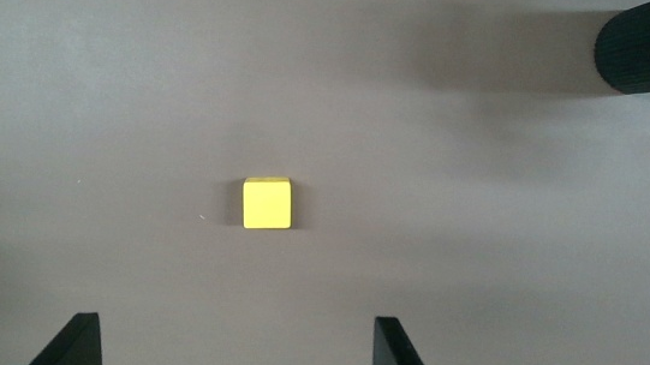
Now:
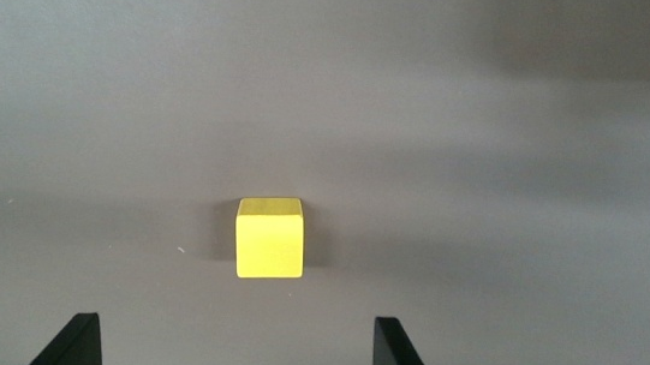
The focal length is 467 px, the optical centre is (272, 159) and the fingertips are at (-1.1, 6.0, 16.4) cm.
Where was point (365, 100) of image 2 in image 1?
[334, 107]
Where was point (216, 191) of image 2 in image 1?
[228, 173]
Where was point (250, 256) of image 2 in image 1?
[252, 212]
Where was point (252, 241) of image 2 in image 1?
[254, 202]
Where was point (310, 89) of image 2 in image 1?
[294, 99]
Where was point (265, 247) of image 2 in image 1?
[263, 206]
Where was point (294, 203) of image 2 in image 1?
[285, 179]
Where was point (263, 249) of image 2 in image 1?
[262, 207]
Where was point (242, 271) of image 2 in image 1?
[246, 224]
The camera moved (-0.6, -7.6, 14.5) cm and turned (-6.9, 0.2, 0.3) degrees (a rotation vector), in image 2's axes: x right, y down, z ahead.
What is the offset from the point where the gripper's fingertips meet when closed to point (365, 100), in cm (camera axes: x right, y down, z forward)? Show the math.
In image 1: (334, 107)
Lens distortion: small
Corrected for the turn = (334, 107) rotated by (6.9, -0.2, -0.3) degrees = (333, 49)
Disparity in y = 49 - 100 = -51 px
Pixels from centre = 49 - 159 = -110 px
Depth = (focal length * move down - pixels from centre * move ahead) / disparity = (467 * (-7.6) - (-110) * 14.5) / (-51) = (-3549.2 - (-1595)) / (-51) = -1954.2 / (-51) = 38.3 cm
Right of the camera = (x - centre x) * depth / focal length = (365 - 272) * 38.3 / 467 = 7.6 cm
Down from the camera = (y - centre y) * depth / focal length = (100 - 159) * 38.3 / 467 = -4.8 cm
Offset = (right, down, depth) - fingertips = (7.6, -4.8, 38.3) - (-1.1, 6.0, 16.4) = (8.7, -10.8, 21.9) cm
Would closing now pinch that exact spot? no
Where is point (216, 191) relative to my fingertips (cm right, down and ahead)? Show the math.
In image 1: (228, 173)
Lens distortion: small
Corrected for the turn = (228, 173) rotated by (6.9, -0.2, -0.3) degrees = (226, 117)
Disparity in y = 117 - 191 = -74 px
Pixels from centre = 117 - 159 = -42 px
Depth = (focal length * move down - pixels from centre * move ahead) / disparity = (467 * (-7.6) - (-42) * 14.5) / (-74) = (-3549.2 - (-609)) / (-74) = -2940.2 / (-74) = 39.7 cm
Right of the camera = (x - centre x) * depth / focal length = (216 - 272) * 39.7 / 467 = -4.8 cm
Down from the camera = (y - centre y) * depth / focal length = (191 - 159) * 39.7 / 467 = 2.7 cm
Offset = (right, down, depth) - fingertips = (-4.8, 2.7, 39.7) - (-1.1, 6.0, 16.4) = (-3.7, -3.3, 23.3) cm
Would closing now pinch that exact spot? no
